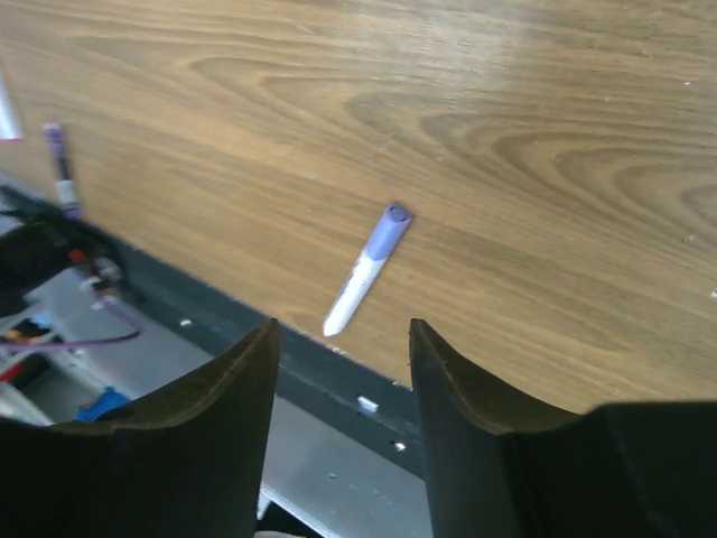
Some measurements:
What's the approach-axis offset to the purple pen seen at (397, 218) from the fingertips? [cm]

Approx. 6.7 cm.

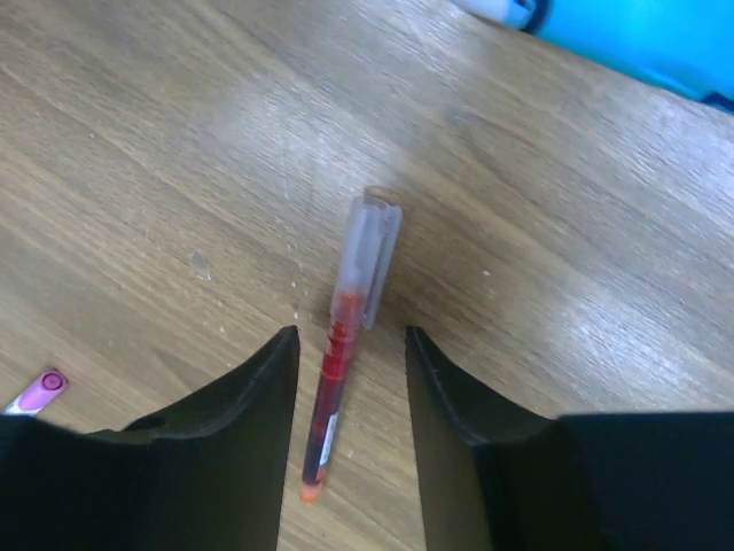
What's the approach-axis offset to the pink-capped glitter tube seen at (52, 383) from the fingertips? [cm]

Approx. 2.3 cm.

